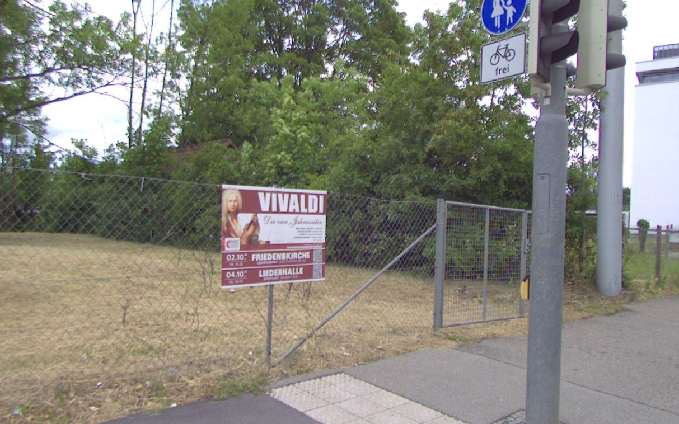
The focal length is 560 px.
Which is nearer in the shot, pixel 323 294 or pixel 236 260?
pixel 236 260

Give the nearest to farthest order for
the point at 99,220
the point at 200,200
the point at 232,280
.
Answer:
1. the point at 232,280
2. the point at 200,200
3. the point at 99,220

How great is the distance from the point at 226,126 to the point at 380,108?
14.7m

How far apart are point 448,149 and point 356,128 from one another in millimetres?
4873

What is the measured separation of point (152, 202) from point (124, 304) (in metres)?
11.4

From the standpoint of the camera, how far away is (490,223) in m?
7.49

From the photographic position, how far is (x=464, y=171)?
1087cm

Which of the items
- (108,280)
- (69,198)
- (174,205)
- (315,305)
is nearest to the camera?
(315,305)

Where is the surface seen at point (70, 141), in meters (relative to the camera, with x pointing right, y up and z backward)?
(-12.41, 3.14, -25.01)

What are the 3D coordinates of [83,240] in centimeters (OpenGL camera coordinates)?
(-842, -90, -1777)

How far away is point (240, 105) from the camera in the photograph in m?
21.8

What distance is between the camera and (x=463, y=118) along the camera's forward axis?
10322mm

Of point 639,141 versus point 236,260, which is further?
point 639,141

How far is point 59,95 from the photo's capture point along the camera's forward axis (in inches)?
655

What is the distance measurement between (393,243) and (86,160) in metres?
19.1

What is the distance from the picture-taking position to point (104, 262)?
1066cm

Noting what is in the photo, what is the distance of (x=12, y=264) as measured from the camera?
32.6ft

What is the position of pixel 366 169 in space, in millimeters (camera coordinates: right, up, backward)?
(582, 918, -12445)

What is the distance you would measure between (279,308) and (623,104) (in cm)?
698

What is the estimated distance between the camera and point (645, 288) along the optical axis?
10930 millimetres

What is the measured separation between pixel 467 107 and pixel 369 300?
13.3ft

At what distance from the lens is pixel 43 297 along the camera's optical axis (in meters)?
7.24

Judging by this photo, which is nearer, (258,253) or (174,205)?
(258,253)
